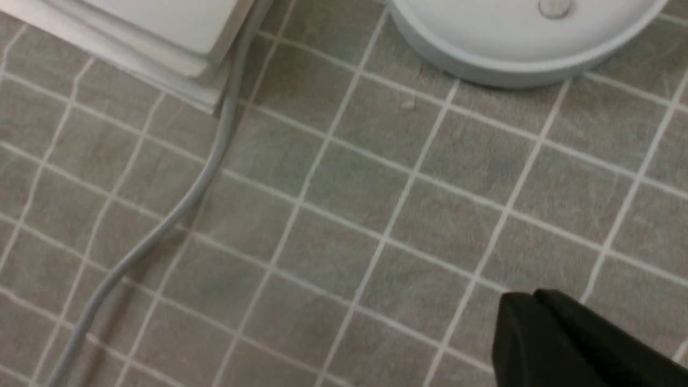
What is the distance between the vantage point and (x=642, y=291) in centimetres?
22.7

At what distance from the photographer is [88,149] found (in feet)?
0.868

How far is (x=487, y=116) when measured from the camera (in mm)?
240

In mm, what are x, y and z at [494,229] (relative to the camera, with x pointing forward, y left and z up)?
(237, -68, -13)

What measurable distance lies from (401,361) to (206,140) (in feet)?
0.494

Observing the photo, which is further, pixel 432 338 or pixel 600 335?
pixel 432 338

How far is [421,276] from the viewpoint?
240 mm

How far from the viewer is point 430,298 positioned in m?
0.239

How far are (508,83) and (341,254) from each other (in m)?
0.115

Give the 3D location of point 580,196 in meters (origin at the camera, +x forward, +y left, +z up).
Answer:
(0.233, -0.107, 0.003)

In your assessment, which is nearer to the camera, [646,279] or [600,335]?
[600,335]

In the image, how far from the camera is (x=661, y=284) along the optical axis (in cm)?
22.6

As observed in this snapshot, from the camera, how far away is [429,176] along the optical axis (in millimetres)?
242

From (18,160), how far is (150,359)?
13.2 centimetres

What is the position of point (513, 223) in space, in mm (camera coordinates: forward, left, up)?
(236, -77, -10)

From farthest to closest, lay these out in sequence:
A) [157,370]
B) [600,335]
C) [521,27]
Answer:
[157,370] > [521,27] > [600,335]

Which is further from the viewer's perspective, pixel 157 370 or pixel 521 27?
pixel 157 370

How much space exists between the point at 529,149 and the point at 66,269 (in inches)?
9.77

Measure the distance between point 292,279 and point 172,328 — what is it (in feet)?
0.225

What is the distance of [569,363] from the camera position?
0.081 metres

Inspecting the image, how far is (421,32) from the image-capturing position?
0.218 metres

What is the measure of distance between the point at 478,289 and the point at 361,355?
2.59 inches

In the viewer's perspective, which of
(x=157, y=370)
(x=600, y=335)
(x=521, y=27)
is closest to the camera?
(x=600, y=335)
